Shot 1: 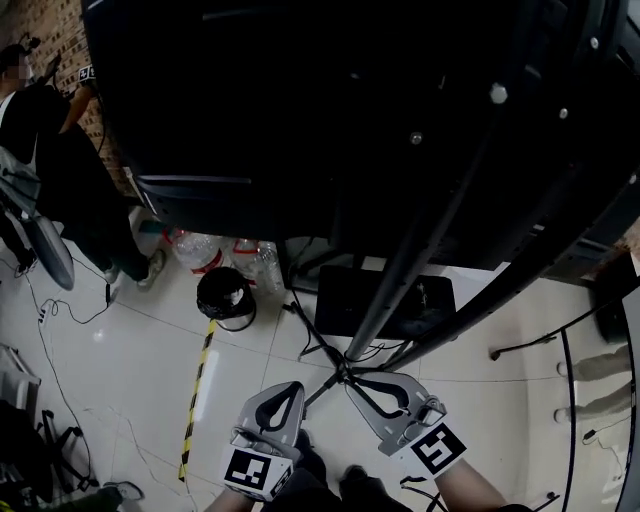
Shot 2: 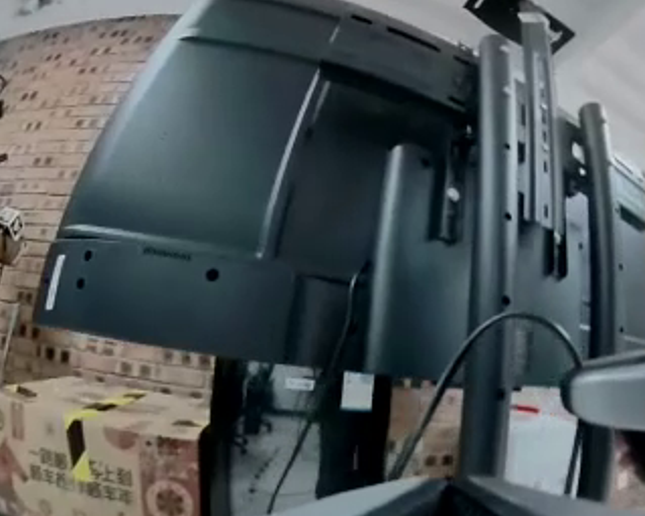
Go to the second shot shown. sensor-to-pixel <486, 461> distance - 8 inches
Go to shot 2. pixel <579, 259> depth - 15 inches
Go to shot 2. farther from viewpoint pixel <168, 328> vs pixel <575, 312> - pixel <575, 312>
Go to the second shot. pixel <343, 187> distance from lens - 15 inches
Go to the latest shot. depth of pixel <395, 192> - 15 inches
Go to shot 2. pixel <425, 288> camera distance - 13 inches
